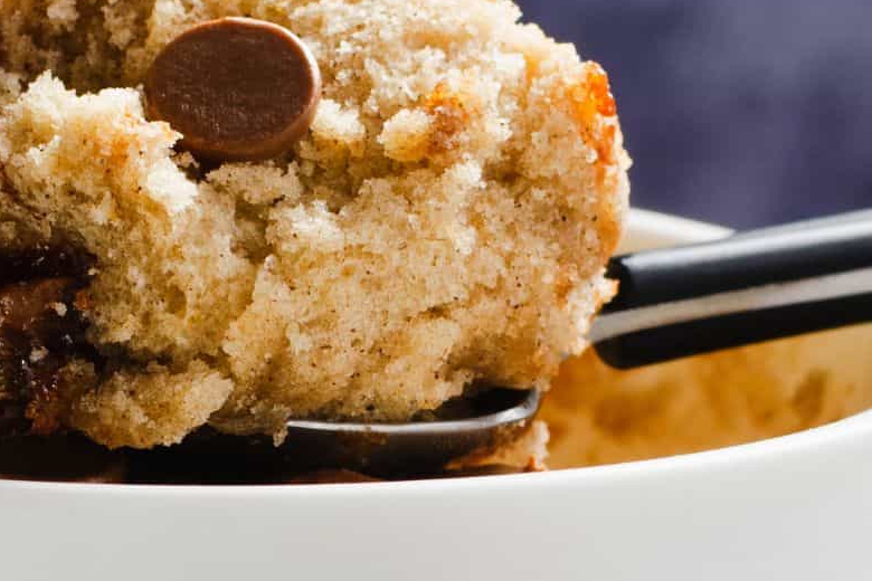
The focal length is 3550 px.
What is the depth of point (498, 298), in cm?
24.9
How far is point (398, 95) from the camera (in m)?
0.25
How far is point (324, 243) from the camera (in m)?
0.24
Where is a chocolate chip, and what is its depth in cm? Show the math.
Pixel: (235, 88)
Edges: (147, 88), (321, 89)
Size in pixels = √((321 - 147)² + (89 - 88)²) = 174 px
Real size ≈ 1.2 cm
Distance = focal length × real size / size in pixels = 3550 × 1.2 / 174 = 24.5 cm
